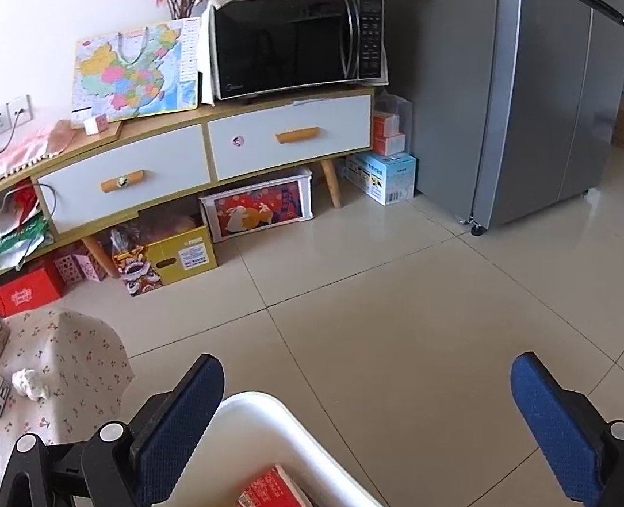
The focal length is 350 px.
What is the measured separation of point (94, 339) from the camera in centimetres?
47.2

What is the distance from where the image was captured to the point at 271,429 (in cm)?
36.1

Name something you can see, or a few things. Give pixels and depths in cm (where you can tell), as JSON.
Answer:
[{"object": "bin", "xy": [370, 500], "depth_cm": 24.6}, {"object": "wad", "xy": [30, 384]}, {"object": "tablecloth", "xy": [76, 345], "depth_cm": 42.0}]

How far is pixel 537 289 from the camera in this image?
2.576ft

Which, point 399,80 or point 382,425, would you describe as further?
point 399,80

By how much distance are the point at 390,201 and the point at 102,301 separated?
977mm

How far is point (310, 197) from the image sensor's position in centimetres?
118.1

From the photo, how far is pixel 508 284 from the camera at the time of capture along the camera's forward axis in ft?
2.672

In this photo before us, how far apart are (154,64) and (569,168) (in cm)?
139.3

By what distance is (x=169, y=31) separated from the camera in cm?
83.0

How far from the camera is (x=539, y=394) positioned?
76 millimetres

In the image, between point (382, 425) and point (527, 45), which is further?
point (527, 45)

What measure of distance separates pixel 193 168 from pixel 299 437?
0.762 meters

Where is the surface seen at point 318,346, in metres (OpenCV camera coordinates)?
(0.010, 0.195, 0.729)

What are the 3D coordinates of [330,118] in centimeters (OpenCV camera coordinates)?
(4.5, -38.3, 96.1)

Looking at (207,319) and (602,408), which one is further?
(207,319)

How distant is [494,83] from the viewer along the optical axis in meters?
0.737

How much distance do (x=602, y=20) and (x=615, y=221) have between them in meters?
0.785
